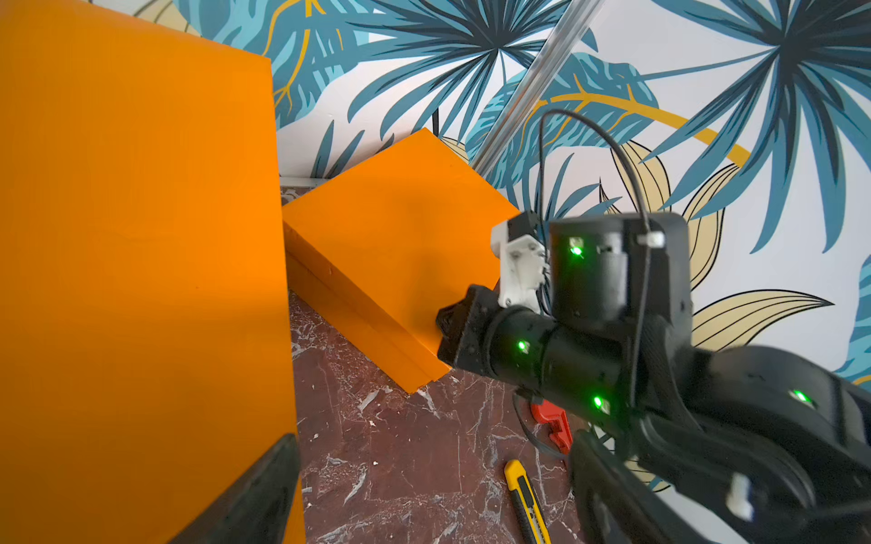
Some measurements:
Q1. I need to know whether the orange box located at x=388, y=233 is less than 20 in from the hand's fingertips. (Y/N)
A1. Y.

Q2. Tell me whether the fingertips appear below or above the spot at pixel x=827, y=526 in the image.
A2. Above.

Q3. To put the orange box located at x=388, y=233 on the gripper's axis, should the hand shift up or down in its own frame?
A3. Down.

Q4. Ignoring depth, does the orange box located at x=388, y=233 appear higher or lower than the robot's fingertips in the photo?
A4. Higher.

